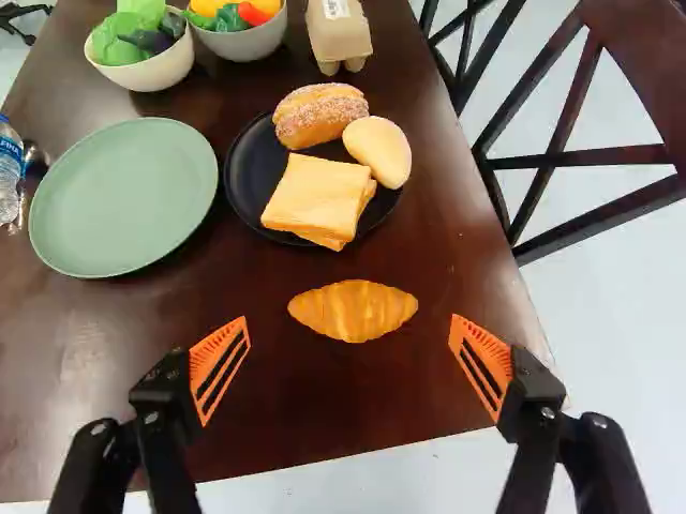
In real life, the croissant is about 14 centimeters long.
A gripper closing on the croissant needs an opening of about 7 centimeters.
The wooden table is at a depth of 26 centimeters.
